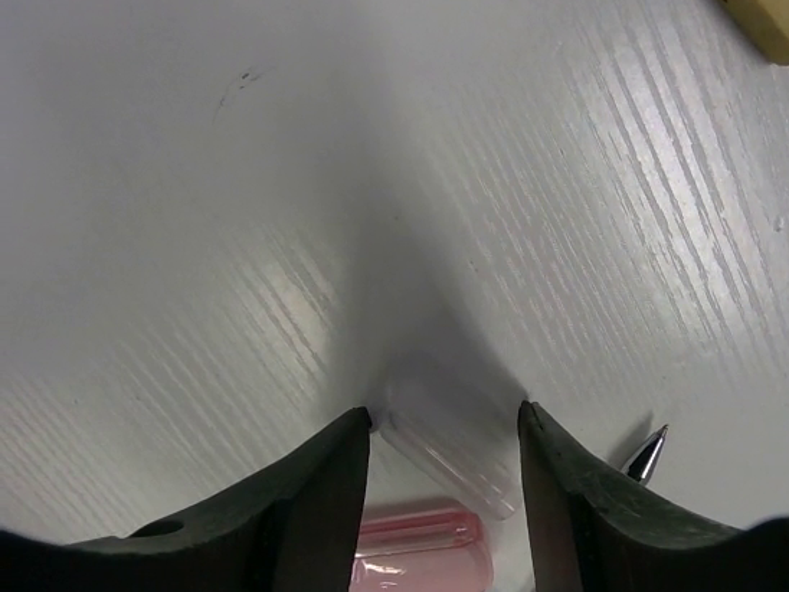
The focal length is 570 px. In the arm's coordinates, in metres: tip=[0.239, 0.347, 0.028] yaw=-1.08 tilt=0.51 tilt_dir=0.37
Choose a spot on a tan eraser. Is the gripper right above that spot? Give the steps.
Tan eraser: at (788, 25)
Where the gripper would land: (443, 416)
Offset right in the picture ≈ 0.066 m
Offset up in the picture ≈ 0.087 m
Picture right, in the arm's axes = (cos(yaw), sin(yaw)) = (cos(-1.08), sin(-1.08)) = (0.471, -0.882)
Picture up, in the arm's axes = (-sin(yaw), cos(yaw)) = (0.882, 0.471)
Move = offset right · picture right + offset up · picture up = 0.066 · (0.471, -0.882) + 0.087 · (0.882, 0.471) = (0.108, -0.017) m
New position = tip + move = (0.239, 0.347) + (0.108, -0.017) = (0.347, 0.330) m
Length of the move = √(0.108² + (-0.017)²) = 0.109 m
Lined up (within 0.02 m)? 0.109 ≥ 0.02, so no
